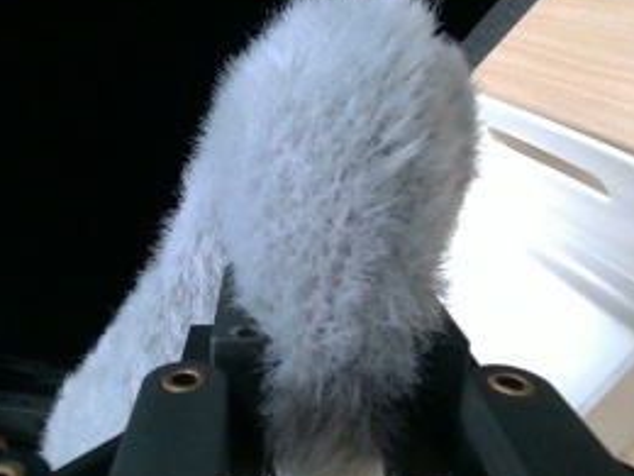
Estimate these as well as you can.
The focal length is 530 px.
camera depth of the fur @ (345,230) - 3.2 inches
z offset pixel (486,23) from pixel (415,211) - 44.8 inches
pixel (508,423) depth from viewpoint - 2.6 inches
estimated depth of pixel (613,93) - 13.3 inches
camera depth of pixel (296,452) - 3.2 inches
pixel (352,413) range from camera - 3.2 inches
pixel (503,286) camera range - 12.4 inches
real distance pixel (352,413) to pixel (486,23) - 51.0 inches
